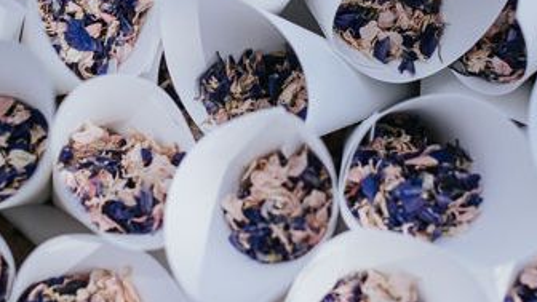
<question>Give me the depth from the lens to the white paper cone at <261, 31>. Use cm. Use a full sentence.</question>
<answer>Measured from the camera, the white paper cone at <261, 31> is 71.1 cm away.</answer>
